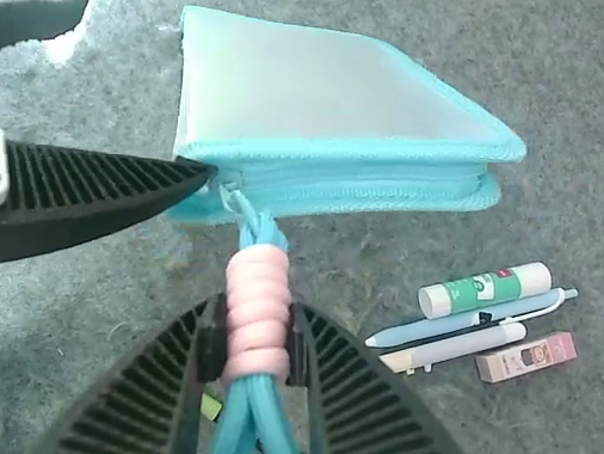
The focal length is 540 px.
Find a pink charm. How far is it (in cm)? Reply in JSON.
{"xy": [260, 284], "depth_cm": 13.2}
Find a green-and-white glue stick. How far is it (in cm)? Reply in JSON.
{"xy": [485, 288], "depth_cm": 33.5}
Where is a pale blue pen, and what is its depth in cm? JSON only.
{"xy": [474, 318], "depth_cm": 33.7}
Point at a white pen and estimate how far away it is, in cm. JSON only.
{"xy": [453, 349], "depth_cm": 33.1}
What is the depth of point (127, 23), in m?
0.347
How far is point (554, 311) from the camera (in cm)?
35.0
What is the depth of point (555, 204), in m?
0.368
